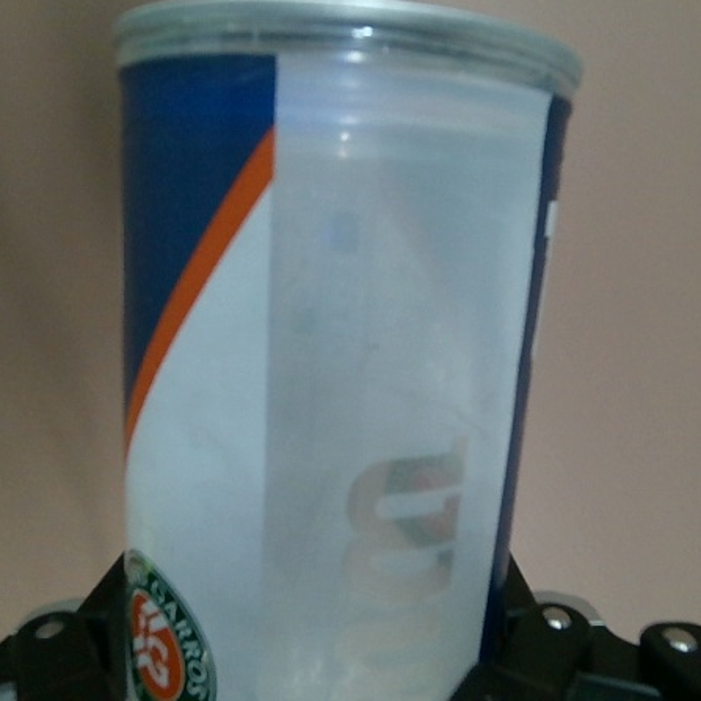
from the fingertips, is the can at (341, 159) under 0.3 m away yep
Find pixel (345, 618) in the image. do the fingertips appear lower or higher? higher
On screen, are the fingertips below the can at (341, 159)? yep
